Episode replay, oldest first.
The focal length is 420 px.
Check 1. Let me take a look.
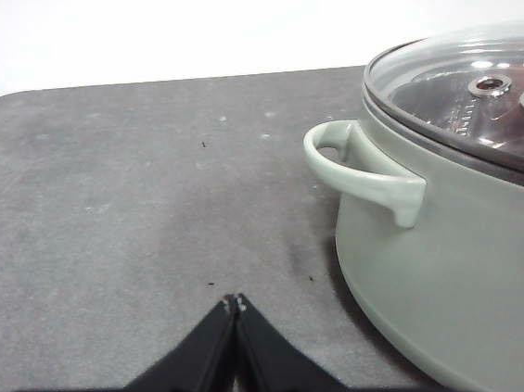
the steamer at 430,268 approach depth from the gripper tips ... 5.6 centimetres
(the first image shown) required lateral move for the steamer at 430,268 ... right
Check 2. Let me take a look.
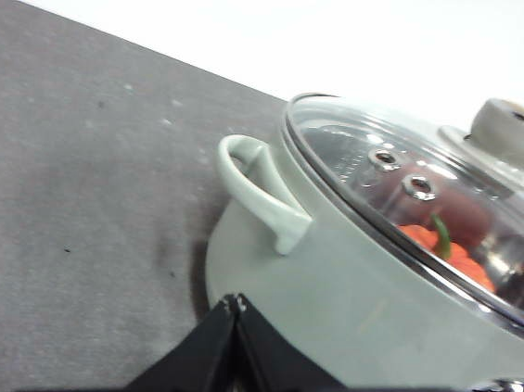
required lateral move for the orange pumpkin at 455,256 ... right
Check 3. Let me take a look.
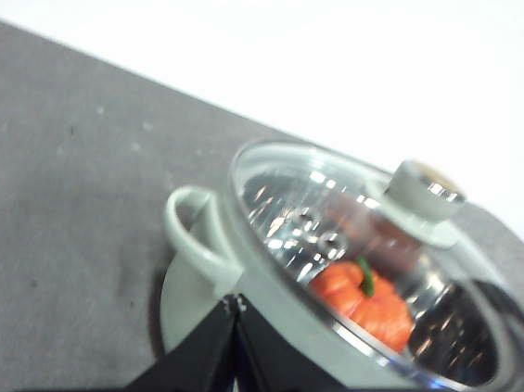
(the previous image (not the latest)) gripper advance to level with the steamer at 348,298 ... 4.8 centimetres
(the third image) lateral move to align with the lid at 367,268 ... right 9.8 centimetres
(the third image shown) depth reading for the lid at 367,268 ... 31.1 centimetres
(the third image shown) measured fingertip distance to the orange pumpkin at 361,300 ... 19.0 centimetres
